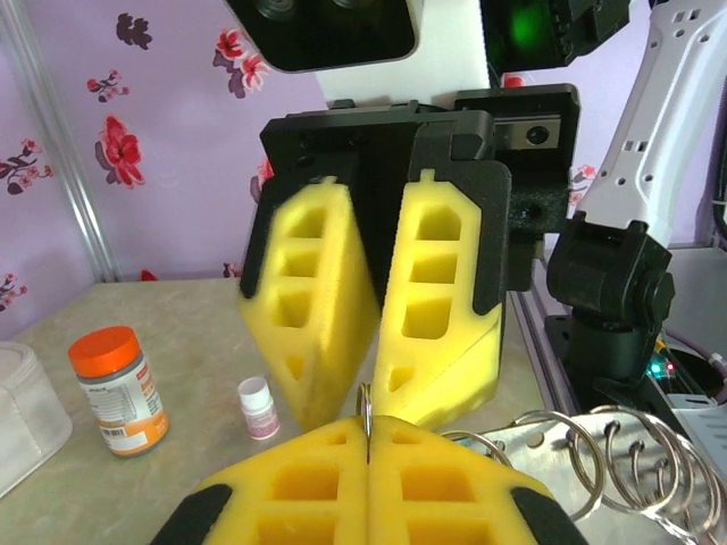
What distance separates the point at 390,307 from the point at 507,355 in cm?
40.5

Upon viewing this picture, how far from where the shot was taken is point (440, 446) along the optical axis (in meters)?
0.076

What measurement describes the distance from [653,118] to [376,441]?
1.221 feet

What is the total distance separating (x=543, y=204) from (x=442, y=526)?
106mm

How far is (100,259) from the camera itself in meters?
0.826

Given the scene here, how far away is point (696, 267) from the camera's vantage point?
1.975ft

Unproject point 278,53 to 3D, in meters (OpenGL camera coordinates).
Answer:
(-0.022, 0.057, -0.116)

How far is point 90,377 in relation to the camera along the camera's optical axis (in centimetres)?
36.0

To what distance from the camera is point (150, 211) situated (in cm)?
79.2

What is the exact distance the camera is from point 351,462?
0.231 feet

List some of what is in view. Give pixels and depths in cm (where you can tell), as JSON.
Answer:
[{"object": "orange-capped bottle", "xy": [116, 388], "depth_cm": 36.8}, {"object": "keyring", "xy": [365, 401]}, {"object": "tiny white-capped vial", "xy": [259, 408], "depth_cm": 38.9}]

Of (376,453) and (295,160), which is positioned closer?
(376,453)

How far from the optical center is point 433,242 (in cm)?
10.7

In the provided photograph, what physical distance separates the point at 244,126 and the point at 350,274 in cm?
65.2

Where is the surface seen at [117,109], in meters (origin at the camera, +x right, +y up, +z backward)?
(-0.402, 0.266, -0.723)

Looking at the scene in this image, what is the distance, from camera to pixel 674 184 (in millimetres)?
340

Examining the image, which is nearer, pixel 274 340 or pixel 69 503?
pixel 274 340

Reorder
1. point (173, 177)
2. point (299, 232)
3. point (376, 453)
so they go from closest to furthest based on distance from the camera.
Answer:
point (376, 453)
point (299, 232)
point (173, 177)
